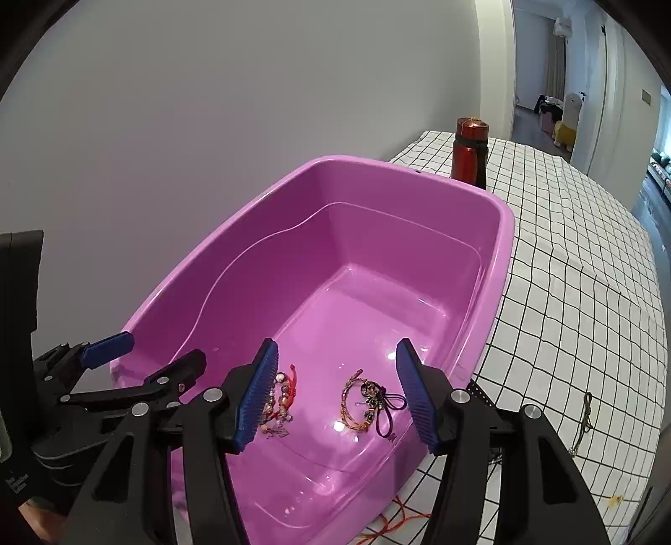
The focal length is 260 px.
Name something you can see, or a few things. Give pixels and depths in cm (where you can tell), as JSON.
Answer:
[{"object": "red bottle", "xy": [470, 151], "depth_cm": 38.5}, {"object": "red cord", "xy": [293, 385]}, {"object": "orange cord", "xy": [403, 520]}, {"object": "black-and-white checked cloth", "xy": [566, 273]}, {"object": "thin chain", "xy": [587, 415]}, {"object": "purple cord", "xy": [369, 405]}]

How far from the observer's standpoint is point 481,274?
0.735 feet

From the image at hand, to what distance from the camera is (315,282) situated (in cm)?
39.0

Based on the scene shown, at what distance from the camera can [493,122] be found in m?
1.40

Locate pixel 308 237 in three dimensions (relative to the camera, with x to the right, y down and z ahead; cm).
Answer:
(-3.7, -6.5, 34.2)

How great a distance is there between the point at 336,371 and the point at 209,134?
36.3cm

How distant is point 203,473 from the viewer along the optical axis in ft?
0.15

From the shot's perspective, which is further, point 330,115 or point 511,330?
point 330,115

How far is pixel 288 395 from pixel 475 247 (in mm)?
287

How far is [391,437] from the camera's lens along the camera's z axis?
0.836 feet

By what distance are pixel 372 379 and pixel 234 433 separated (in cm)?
26.5

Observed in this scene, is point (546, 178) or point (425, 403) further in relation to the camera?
point (546, 178)

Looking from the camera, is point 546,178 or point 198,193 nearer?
point 198,193

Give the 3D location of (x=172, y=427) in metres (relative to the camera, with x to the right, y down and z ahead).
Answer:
(-0.055, 0.047, 0.063)

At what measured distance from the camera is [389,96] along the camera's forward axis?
532mm

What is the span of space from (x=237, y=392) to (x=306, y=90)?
46.6 cm

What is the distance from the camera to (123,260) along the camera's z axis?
0.817ft

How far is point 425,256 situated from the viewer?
0.31m
